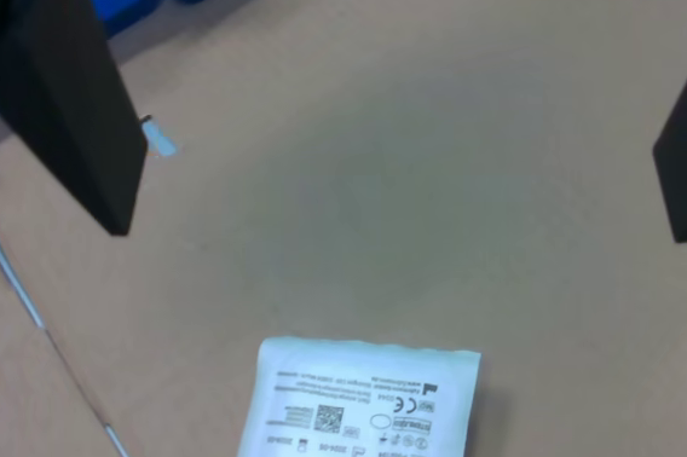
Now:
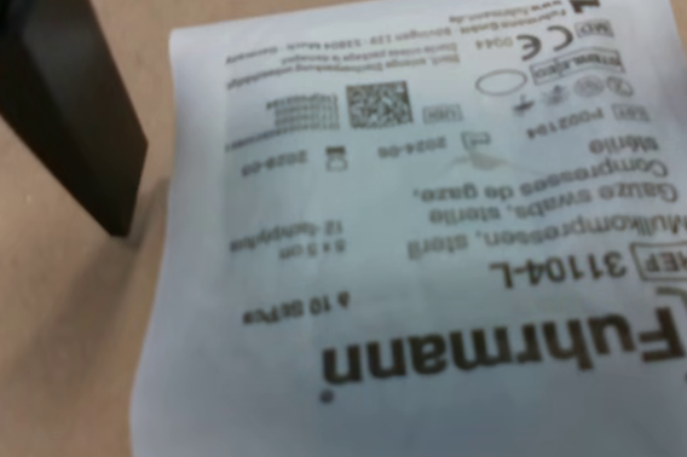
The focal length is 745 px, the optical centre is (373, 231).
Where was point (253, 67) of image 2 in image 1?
[286, 380]
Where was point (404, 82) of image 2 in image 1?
[343, 408]
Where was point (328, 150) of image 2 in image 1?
[300, 440]
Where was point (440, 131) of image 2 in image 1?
[346, 442]
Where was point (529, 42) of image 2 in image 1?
[399, 403]
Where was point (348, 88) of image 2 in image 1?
[319, 406]
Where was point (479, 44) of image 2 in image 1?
[379, 396]
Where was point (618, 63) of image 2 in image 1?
[428, 428]
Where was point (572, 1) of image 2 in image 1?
[425, 385]
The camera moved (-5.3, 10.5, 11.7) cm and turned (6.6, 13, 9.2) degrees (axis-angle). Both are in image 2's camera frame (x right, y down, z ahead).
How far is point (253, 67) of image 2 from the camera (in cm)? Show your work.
Same point in image 1: (286, 380)
Lens distortion: small
Corrected for the turn = (286, 380) rotated by (-6.6, -13, -9.2) degrees = (137, 510)
Parallax in y = 510 - 67 = 443 px
Pixels from centre = 510 - 231 = 279 px
Depth = (focal length · move down - pixels from centre · move ahead) / parallax = (745 · 10.5 - 279 · 11.7) / 443 = (7822.5 - 3264.3) / 443 = 4558.2 / 443 = 10.3 cm
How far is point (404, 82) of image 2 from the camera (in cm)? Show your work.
Same point in image 1: (343, 408)
Lens distortion: small
Corrected for the turn = (343, 408) rotated by (-6.6, -13, -9.2) degrees = (204, 526)
Parallax in y = 526 - 82 = 444 px
Pixels from centre = 526 - 231 = 295 px
Depth = (focal length · move down - pixels from centre · move ahead) / parallax = (745 · 10.5 - 295 · 11.7) / 444 = (7822.5 - 3451.5) / 444 = 4371 / 444 = 9.8 cm
